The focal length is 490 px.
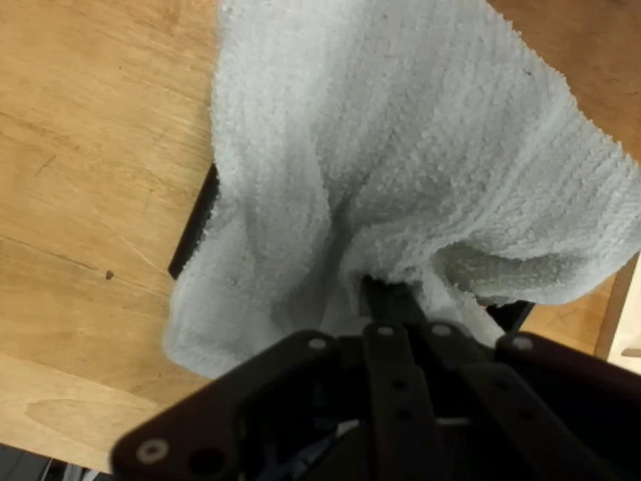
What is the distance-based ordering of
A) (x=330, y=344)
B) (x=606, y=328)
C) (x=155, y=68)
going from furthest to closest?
(x=606, y=328) > (x=155, y=68) > (x=330, y=344)

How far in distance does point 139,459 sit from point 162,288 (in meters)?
0.25

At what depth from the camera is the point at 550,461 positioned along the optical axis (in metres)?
0.07

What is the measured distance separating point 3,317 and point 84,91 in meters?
0.16

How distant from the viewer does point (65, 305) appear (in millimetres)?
311

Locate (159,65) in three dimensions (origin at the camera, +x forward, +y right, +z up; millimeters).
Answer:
(277, -92, 100)

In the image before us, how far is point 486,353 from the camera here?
4.57 inches

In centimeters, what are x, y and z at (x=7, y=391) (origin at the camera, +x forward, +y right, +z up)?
(32.4, -21.4, -10.3)

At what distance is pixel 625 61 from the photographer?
0.31 meters

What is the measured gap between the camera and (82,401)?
0.33m

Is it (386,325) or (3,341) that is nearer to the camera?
(386,325)

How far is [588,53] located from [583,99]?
0.087 feet

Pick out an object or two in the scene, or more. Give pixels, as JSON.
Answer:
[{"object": "towel", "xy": [435, 127]}, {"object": "basket", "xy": [193, 228]}]

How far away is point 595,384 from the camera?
10.3cm

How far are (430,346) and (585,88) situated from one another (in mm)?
262

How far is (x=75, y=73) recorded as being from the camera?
273 millimetres

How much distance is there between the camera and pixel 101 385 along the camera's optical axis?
33.0cm
